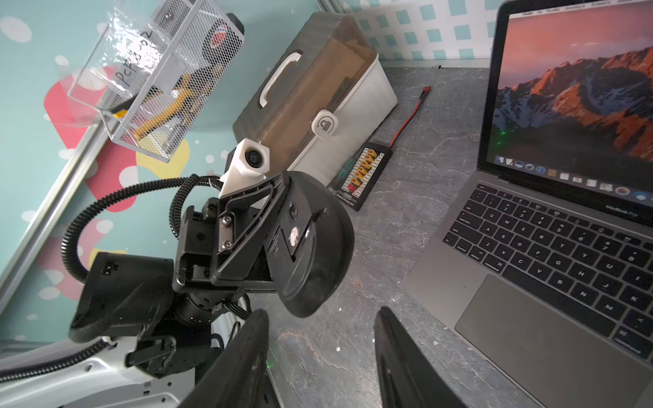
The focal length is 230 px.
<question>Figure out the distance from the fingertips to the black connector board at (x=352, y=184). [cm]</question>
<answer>42.6 cm away.</answer>
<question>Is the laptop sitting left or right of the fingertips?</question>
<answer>I'd say right.</answer>
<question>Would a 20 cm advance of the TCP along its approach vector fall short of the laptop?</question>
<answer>nope</answer>
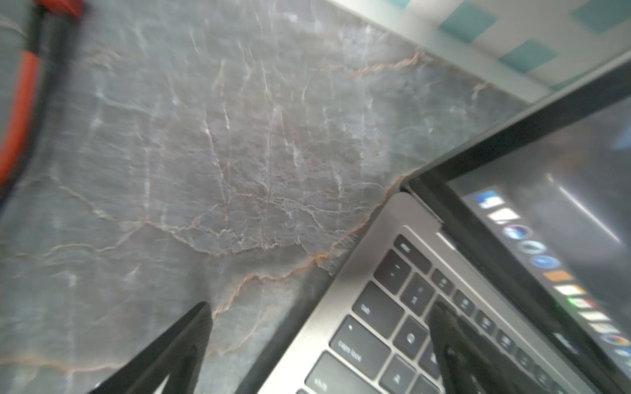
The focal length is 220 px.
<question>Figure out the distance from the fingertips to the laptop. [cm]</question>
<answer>10.0 cm away.</answer>
